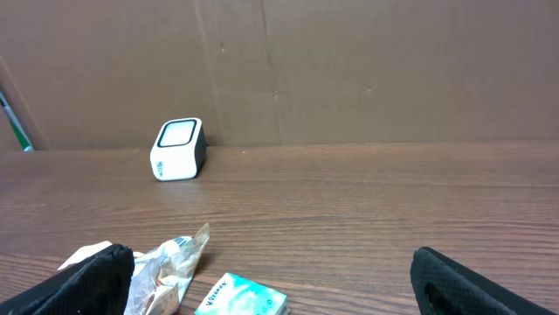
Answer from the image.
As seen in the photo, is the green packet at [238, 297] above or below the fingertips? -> below
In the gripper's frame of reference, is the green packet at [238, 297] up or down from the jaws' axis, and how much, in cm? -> 15.9 centimetres down
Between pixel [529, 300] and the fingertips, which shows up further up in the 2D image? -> the fingertips
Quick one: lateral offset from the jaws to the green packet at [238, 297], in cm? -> 3.7 centimetres to the left
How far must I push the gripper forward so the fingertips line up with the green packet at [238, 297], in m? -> 0.114 metres
